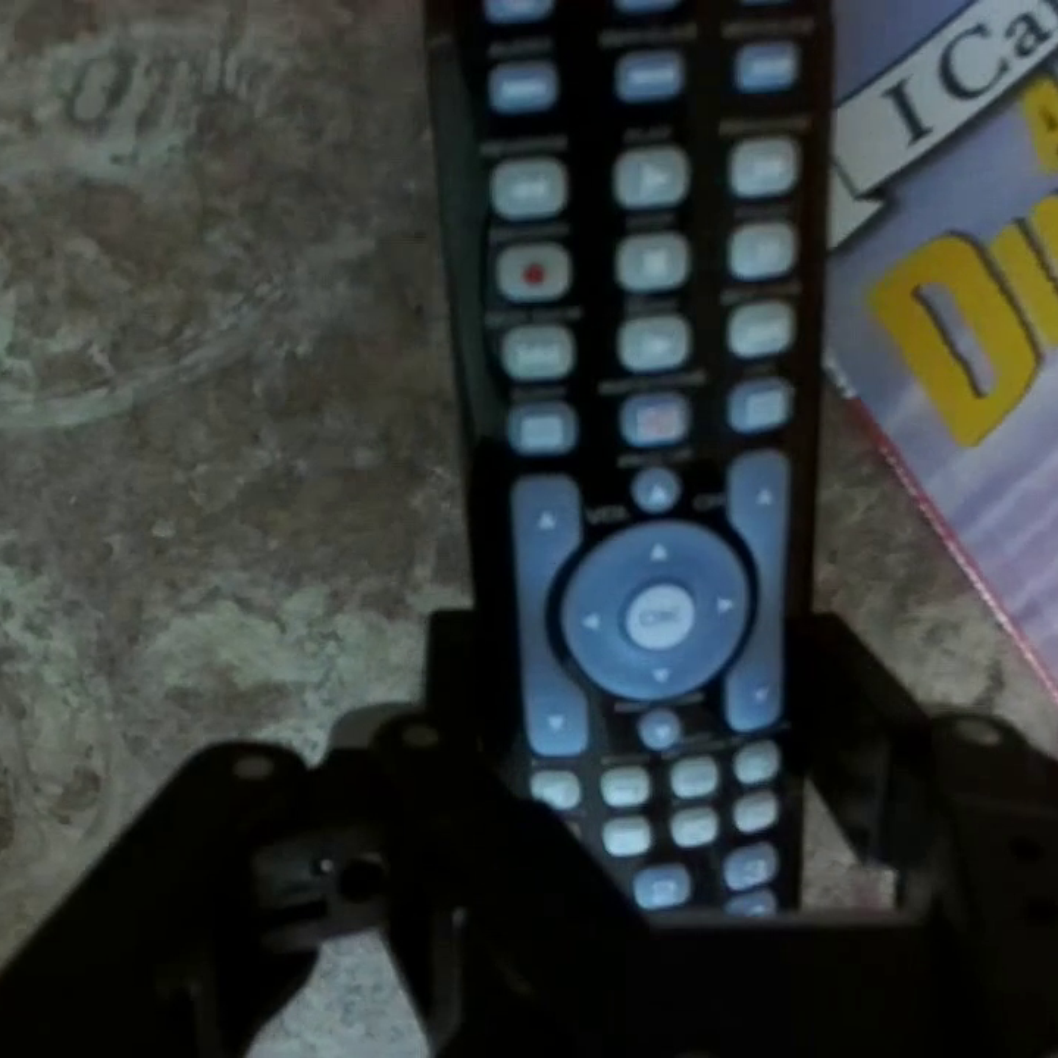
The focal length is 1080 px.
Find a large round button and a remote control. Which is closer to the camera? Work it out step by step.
Large round button: pixel (656, 592), depth ≈ 14.0 cm
Remote control: pixel (631, 112), depth ≈ 11.9 cm
Depths: 11.9 < 14.0
Closer to the camera: remote control
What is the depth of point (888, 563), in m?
0.188
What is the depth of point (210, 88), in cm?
16.5
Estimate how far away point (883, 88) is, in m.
0.162
